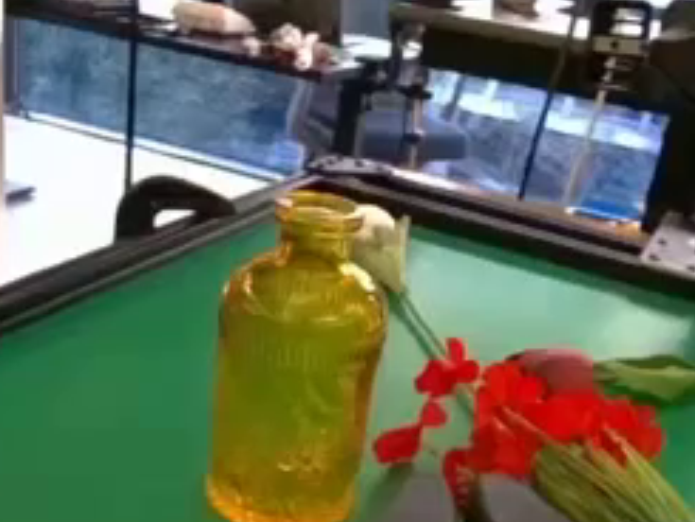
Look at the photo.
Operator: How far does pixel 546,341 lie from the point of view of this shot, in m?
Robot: 0.60 meters
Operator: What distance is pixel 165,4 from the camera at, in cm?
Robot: 256 centimeters
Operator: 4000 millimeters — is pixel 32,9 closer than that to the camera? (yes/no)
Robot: yes
